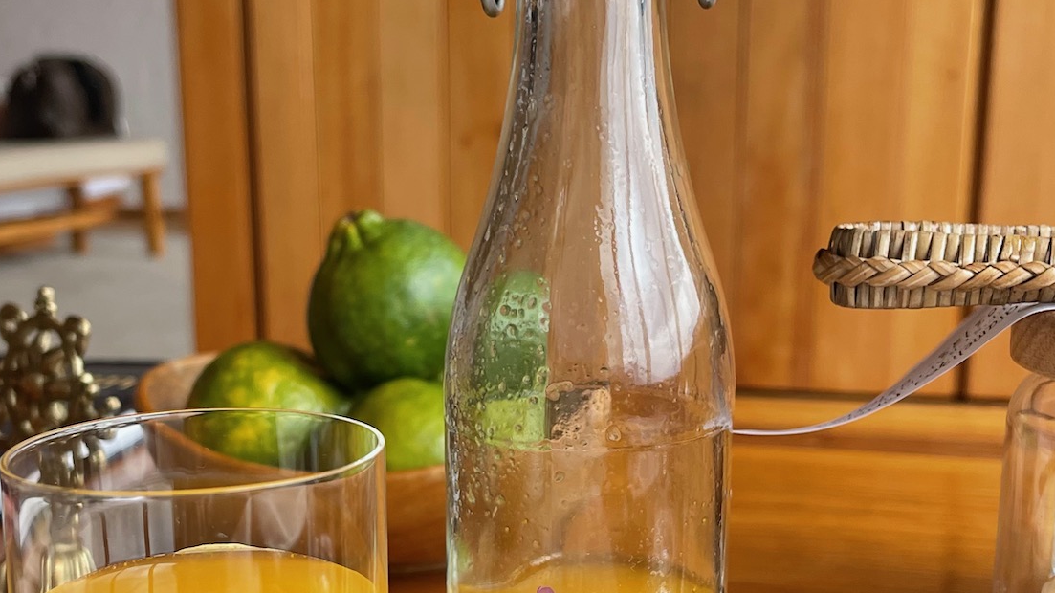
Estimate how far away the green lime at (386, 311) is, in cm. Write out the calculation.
Edge pixels: (368, 210), (368, 388)
Real size ≈ 10.4 cm
Apparent size = 388 - 210 = 178 px
Focal length ≈ 1460 px
Depth = focal length * real size / apparent size = 1460 * 10.4 / 178 = 85.3 cm
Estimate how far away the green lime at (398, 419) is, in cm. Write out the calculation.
Edge pixels: (350, 414), (444, 414)
Real size ≈ 5.1 cm
Apparent size = 444 - 350 = 94 px
Depth = focal length * real size / apparent size = 1460 * 5.1 / 94 = 79.2 cm
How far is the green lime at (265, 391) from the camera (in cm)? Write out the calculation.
Edge pixels: (188, 402), (315, 466)
Real size ≈ 8.2 cm
Apparent size = sqrt((315 - 188)^2 + (466 - 402)^2) = 142 px
Depth = focal length * real size / apparent size = 1460 * 8.2 / 142 = 84.3 cm
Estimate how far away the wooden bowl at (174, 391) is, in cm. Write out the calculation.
Edge pixels: (150, 369), (446, 557)
Real size ≈ 18.8 cm
Apparent size = sqrt((446 - 150)^2 + (557 - 369)^2) = 351 px
Depth = focal length * real size / apparent size = 1460 * 18.8 / 351 = 78.2 cm
